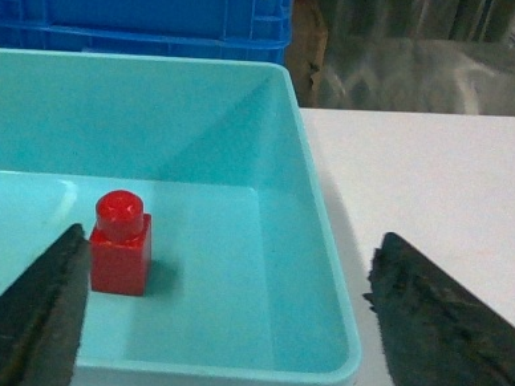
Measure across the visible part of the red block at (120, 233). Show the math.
True size ≈ 6.0 cm
Endpoints: (120, 190), (120, 293)
Apparent size = 293 - 190 = 103 px
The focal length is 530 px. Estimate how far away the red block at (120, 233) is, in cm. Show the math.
Distance = focal length * true size / apparent size = 530 * 6.0 / 103 = 30.9 cm
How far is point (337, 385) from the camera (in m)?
0.159
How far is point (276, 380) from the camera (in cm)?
15.6
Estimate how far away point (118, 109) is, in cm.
38.0
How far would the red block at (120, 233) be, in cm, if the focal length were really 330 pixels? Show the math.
Distance = focal length * true size / apparent size = 330 * 6.0 / 103 = 19.2 cm
